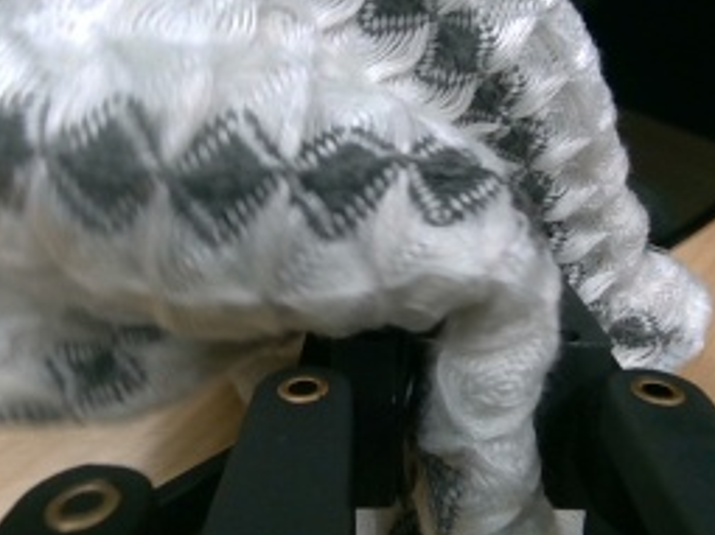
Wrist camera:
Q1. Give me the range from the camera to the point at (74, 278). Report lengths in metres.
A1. approx. 0.063 m

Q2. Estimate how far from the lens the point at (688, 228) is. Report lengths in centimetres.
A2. approx. 16.0 cm

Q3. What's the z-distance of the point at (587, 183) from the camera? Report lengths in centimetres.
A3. approx. 8.2 cm

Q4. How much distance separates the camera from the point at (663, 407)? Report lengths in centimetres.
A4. approx. 6.6 cm

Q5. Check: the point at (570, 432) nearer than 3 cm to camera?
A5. no

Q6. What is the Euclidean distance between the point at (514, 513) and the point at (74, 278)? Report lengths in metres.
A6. approx. 0.057 m

